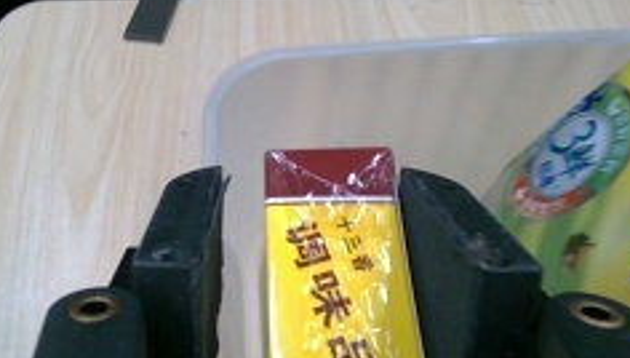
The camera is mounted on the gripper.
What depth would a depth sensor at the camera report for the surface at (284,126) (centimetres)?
approximately 19 cm

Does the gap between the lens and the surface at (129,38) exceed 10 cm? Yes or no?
yes

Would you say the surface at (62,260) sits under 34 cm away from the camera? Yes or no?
yes

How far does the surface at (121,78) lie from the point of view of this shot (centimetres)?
approximately 29 cm

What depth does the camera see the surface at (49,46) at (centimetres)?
approximately 30 cm

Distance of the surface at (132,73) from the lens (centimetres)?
approximately 29 cm

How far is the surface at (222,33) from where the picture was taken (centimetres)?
approximately 31 cm

